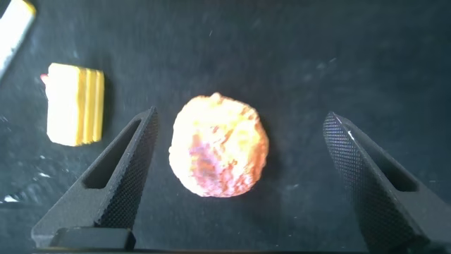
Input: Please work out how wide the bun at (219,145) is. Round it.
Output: about 0.07 metres
